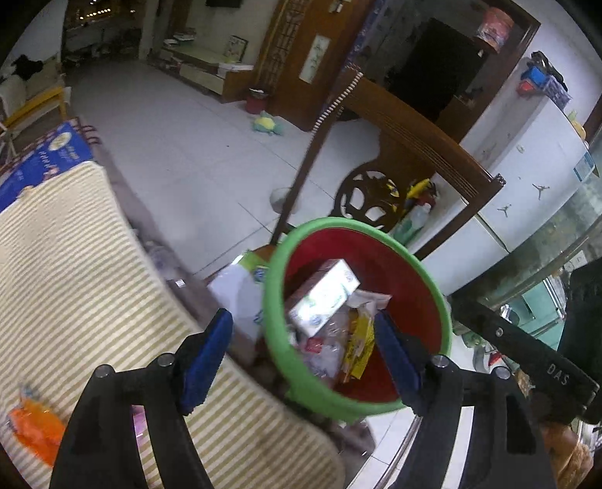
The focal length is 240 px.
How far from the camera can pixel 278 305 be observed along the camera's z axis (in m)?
0.204

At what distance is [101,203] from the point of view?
0.245 metres

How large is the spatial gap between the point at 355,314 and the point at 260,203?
1.133m

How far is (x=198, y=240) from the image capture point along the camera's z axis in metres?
1.096

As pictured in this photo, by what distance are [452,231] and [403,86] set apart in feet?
11.295

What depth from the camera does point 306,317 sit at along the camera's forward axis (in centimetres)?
30.1

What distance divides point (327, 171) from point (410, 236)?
810 mm

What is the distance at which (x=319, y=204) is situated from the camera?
155.8 cm

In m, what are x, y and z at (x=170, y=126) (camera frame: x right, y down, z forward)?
(-1.067, -0.970, 1.557)

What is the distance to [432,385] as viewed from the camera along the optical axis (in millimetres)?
63

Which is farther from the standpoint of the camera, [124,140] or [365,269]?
[124,140]

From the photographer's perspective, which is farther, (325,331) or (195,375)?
(325,331)

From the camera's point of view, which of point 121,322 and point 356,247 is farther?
point 356,247

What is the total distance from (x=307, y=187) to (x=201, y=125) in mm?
1052

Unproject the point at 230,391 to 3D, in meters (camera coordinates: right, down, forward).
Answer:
(-0.068, 0.139, 0.188)

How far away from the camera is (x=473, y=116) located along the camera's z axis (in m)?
1.191

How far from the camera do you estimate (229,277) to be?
47.0cm
